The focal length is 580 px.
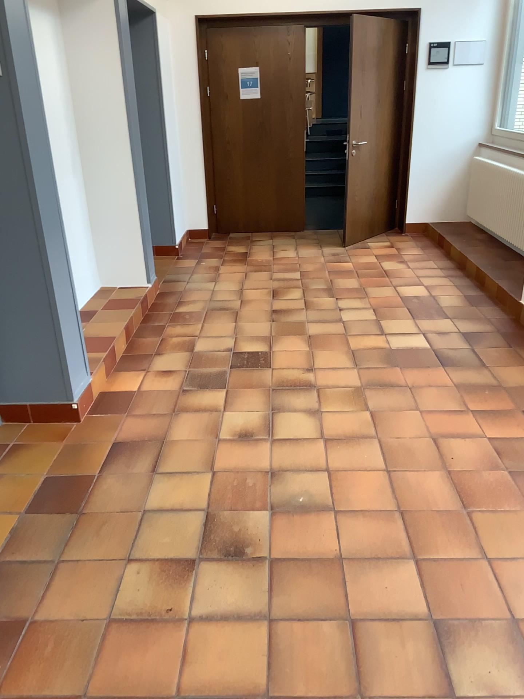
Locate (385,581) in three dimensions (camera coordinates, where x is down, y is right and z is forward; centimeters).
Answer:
(79, 41, 191)

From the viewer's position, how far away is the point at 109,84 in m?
4.05

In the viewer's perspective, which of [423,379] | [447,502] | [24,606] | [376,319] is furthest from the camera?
[376,319]

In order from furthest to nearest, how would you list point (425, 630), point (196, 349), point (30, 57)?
point (196, 349) > point (30, 57) > point (425, 630)

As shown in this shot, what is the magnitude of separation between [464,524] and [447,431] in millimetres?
655

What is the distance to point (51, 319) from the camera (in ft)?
8.98

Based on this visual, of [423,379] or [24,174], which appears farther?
[423,379]

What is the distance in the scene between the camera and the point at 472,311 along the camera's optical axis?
165 inches

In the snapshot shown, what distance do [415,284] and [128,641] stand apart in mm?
3738

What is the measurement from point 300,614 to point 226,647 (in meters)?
0.25

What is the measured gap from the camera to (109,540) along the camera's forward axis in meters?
2.12

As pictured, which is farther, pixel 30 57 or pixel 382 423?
pixel 382 423

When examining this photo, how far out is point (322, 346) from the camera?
3.68 meters

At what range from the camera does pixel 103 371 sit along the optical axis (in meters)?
3.38

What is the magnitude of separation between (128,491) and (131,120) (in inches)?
114

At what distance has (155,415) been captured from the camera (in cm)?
296

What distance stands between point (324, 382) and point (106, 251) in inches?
88.3

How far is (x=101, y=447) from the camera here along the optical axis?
270 centimetres

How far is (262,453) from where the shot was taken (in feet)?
8.63

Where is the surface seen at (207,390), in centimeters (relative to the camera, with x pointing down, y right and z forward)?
(27, -29, 319)

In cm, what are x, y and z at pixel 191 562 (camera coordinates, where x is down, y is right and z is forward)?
(76, -24, 201)

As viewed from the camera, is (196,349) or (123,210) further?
(123,210)

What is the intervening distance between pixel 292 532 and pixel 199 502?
1.33 ft
